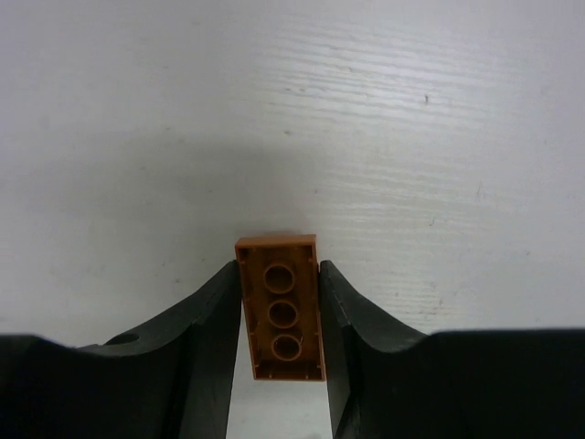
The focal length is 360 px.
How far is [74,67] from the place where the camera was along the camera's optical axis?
0.143 metres

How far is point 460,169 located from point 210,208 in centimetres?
11.1

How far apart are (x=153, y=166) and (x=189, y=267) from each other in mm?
47

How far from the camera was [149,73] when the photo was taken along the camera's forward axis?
0.144 meters

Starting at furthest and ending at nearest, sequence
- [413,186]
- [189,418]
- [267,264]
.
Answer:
1. [413,186]
2. [267,264]
3. [189,418]

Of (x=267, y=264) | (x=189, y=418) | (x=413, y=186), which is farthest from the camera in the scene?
(x=413, y=186)

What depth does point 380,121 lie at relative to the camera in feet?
0.498

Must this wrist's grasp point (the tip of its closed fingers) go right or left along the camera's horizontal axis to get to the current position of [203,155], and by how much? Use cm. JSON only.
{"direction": "left", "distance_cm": 3.3}

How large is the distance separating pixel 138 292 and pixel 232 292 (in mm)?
71

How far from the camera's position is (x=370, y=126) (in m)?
0.152

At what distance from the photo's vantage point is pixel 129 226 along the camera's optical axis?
15.9cm

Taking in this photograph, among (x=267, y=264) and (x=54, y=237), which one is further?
(x=54, y=237)

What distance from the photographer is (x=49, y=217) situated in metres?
0.157

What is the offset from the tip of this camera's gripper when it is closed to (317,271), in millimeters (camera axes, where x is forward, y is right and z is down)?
(-14, 14, -1)

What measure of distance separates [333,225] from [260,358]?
6.4cm

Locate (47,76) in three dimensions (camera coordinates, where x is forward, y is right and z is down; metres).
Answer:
(0.143, -0.099, -0.059)

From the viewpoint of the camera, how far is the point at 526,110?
15.3 cm

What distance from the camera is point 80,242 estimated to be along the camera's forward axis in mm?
160

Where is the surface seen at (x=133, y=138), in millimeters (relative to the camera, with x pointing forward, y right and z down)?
(150, -67, -35)

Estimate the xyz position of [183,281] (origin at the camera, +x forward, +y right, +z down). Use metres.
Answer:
(0.166, -0.051, 0.027)

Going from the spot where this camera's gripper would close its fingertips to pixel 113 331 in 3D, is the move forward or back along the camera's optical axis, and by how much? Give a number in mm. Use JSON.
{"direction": "forward", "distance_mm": 22}

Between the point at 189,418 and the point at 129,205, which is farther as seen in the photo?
the point at 129,205

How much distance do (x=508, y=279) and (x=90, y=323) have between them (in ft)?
0.656

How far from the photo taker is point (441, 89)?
0.490ft

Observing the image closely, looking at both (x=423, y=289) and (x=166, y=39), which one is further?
(x=423, y=289)

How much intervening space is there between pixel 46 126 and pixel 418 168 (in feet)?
0.518

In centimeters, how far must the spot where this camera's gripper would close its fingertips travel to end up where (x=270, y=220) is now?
2.3
